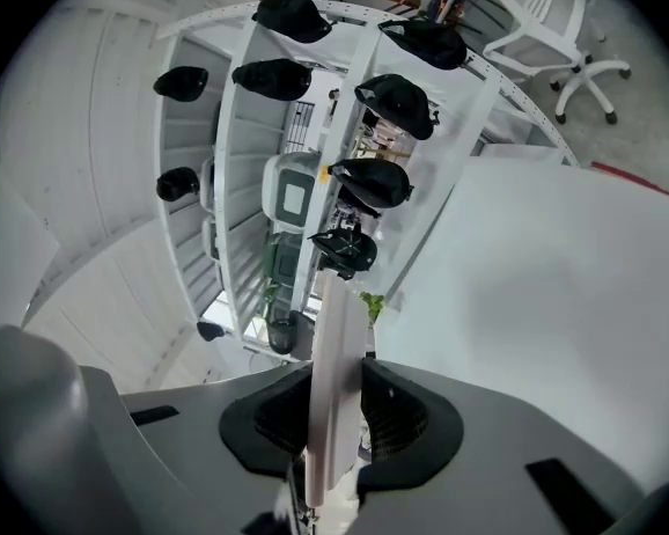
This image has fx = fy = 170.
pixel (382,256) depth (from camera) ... 91.8 centimeters
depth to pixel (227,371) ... 355.3 centimeters
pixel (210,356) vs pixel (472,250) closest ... pixel (472,250)
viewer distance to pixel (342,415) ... 8.4 centimeters
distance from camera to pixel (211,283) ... 138.8 centimeters
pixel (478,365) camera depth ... 18.8 centimeters
